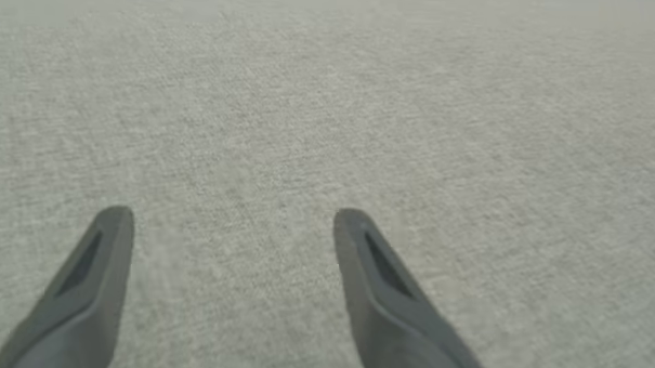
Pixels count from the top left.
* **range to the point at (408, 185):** 6.7 in
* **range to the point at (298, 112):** 7.4 in
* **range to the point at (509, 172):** 7.3 in
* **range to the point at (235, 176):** 6.1 in
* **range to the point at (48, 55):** 7.4 in
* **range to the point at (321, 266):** 5.3 in
